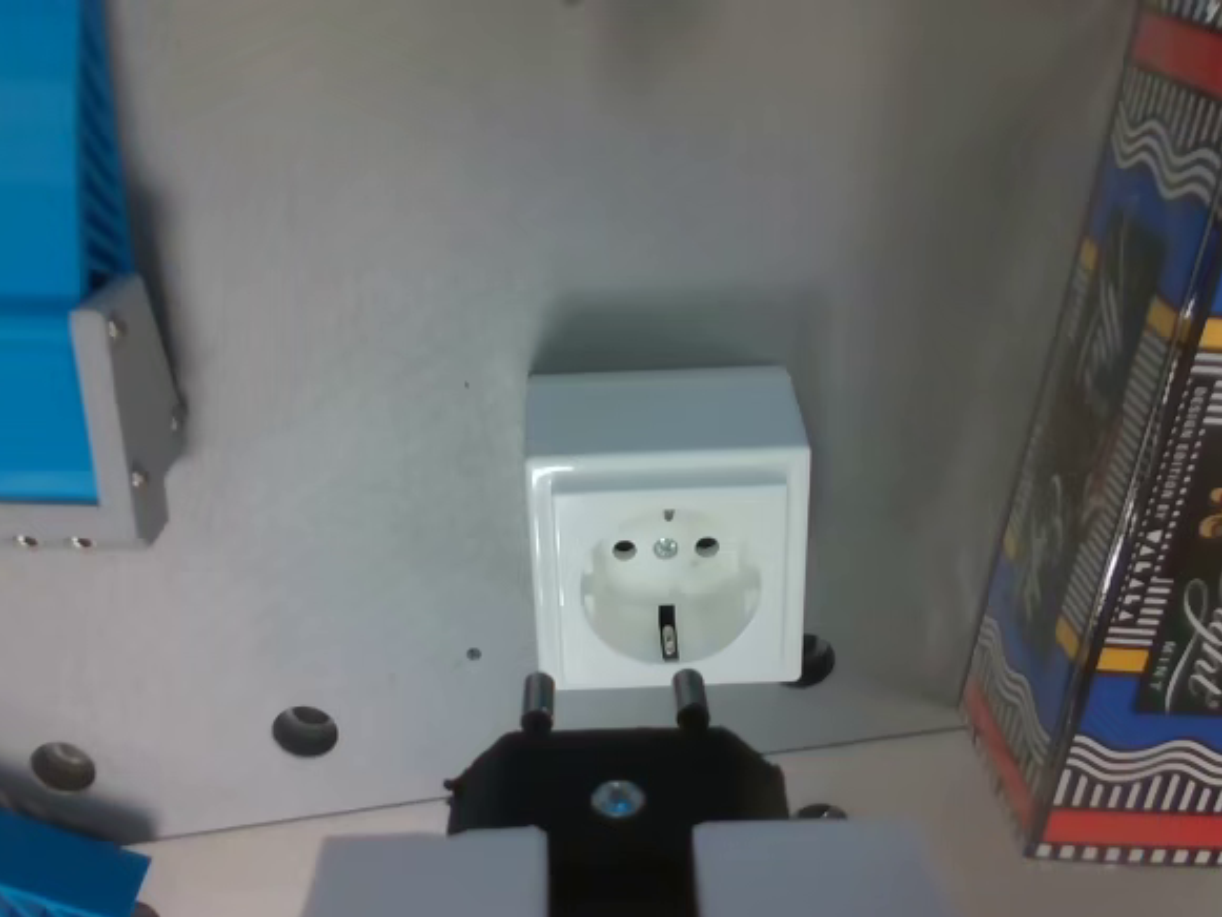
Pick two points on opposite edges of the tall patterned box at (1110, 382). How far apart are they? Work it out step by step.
Real size ~ 17.0 cm
Endpoints: (1110, 120), (1110, 861)
Size in pixels = 861 - 120 = 741 px
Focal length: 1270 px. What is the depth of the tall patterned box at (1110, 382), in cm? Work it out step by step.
Depth = focal length * real size / size in pixels = 1270 * 17.0 / 741 = 29.1 cm
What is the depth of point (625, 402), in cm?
29.2
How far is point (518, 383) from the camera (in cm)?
30.9
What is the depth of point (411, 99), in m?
0.278
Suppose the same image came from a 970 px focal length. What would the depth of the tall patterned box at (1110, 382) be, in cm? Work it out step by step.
Depth = focal length * real size / size in pixels = 970 * 17.0 / 741 = 22.3 cm
